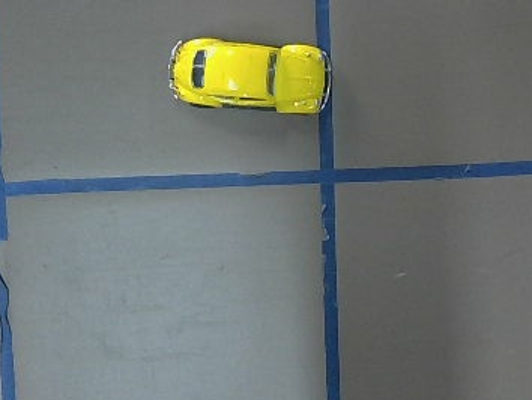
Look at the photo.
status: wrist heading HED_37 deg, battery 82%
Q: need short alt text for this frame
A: Yellow toy car on a grey surface, top view
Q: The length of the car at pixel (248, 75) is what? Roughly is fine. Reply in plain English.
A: From one end to the other, the car at pixel (248, 75) is roughly 113 millimetres.
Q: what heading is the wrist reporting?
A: HED_37 deg
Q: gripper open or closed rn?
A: Can't tell, no gripper is visible in the frame.
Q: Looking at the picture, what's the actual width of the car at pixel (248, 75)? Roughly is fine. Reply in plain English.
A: The physical width of the car at pixel (248, 75) comes out to 42 millimetres.
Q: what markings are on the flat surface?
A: Strips of blue tape cross it in a grid.
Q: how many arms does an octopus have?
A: Eight
